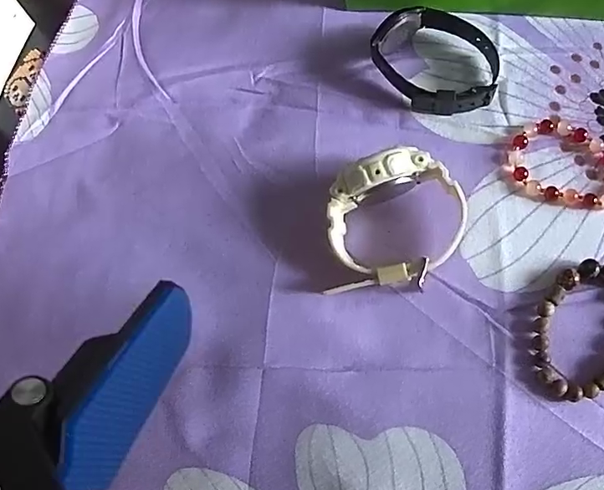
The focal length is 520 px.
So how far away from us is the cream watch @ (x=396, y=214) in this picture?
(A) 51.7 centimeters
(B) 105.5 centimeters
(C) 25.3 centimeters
(C) 25.3 centimeters

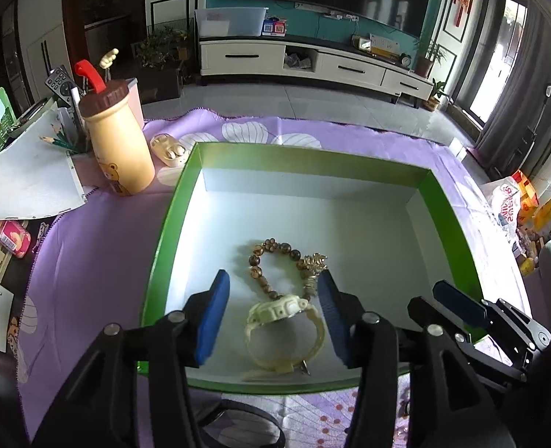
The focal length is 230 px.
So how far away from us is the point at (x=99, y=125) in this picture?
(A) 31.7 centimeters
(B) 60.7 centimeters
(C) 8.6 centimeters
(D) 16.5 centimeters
(D) 16.5 centimeters

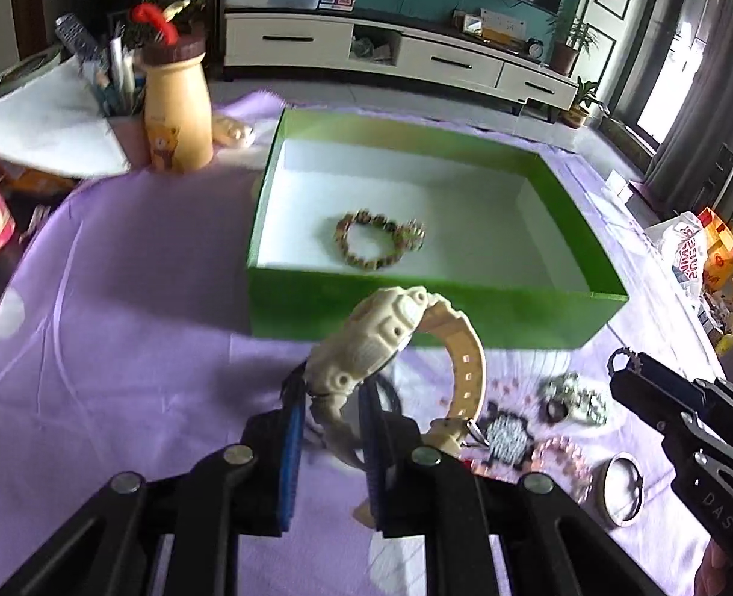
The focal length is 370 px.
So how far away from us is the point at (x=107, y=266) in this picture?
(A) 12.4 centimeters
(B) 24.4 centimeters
(B) 24.4 centimeters

